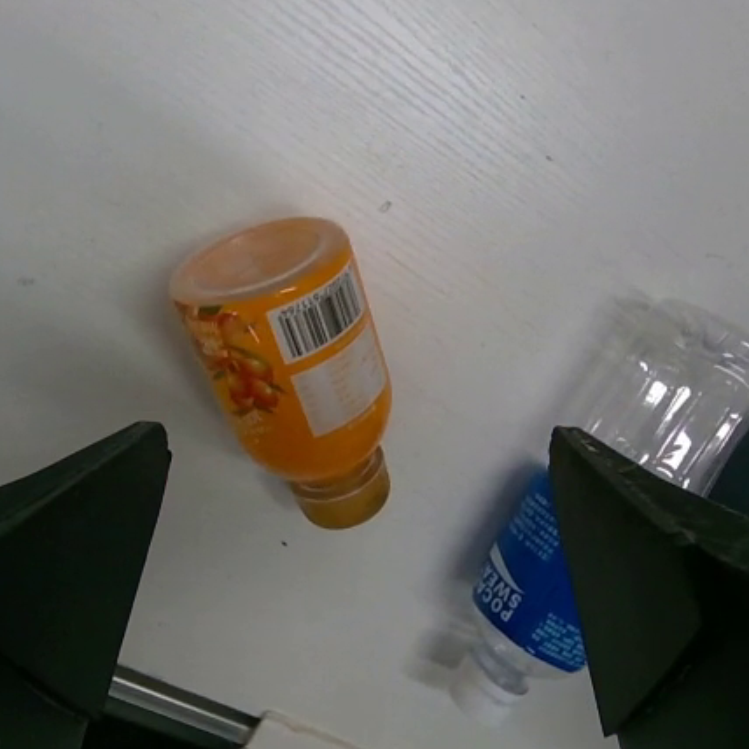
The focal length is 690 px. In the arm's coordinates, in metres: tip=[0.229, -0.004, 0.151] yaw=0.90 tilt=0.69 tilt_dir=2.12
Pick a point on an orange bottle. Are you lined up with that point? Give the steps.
Orange bottle: at (270, 300)
Going straight down, the gripper lands at: (300, 361)
Offset right in the image ≈ -0.010 m
Offset up in the image ≈ 0.020 m
Image right, in the arm's axes = (cos(yaw), sin(yaw)) = (cos(0.90), sin(0.90)) = (0.622, 0.783)
Image up, in the arm's axes = (-sin(yaw), cos(yaw)) = (-0.783, 0.622)
Move = offset right × image right + offset up × image up = -0.010 × (0.622, 0.783) + 0.020 × (-0.783, 0.622) = (-0.022, 0.005) m
New position = tip + move = (0.229, -0.004) + (-0.022, 0.005) = (0.207, 0.001) m
Length of the move = √((-0.022)² + 0.005²) = 0.023 m
Lined up (within 0.02 m)? 0.023 ≥ 0.02, so no
